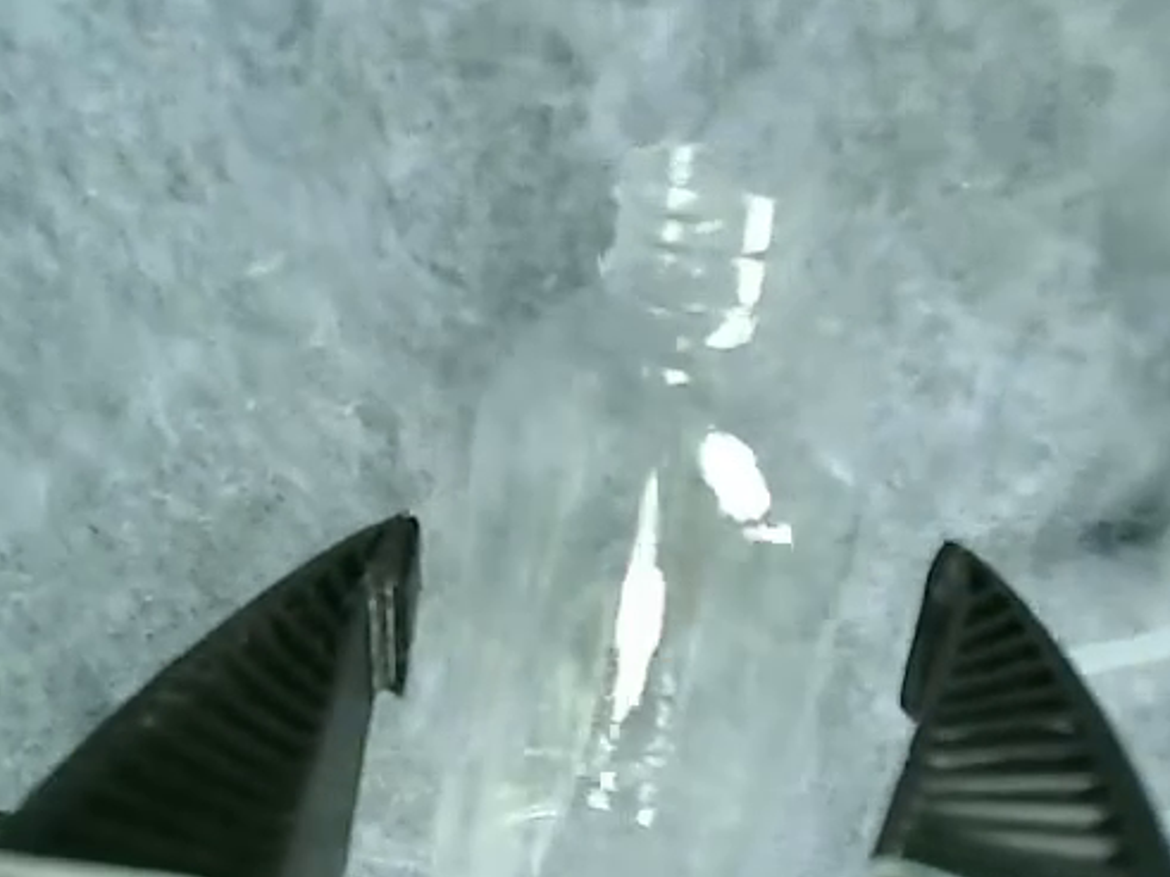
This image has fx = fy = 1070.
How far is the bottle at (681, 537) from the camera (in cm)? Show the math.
Physical span ~ 5.1 cm
Edges: (459, 531), (844, 543)
Span in pixels = sqrt((844 - 459)**2 + (543 - 531)**2) = 385 px
Distance from the camera = focal length * physical span / span in pixels = 1070 * 5.1 / 385 = 14.2 cm
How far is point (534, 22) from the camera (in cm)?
11.5
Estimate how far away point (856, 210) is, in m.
0.122
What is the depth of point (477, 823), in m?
0.166
